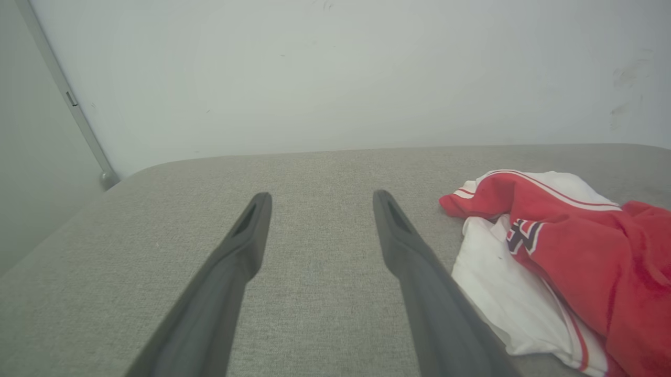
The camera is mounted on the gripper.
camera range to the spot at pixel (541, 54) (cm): 57
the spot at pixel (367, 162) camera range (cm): 44
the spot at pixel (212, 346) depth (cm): 6
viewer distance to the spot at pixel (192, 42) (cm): 57
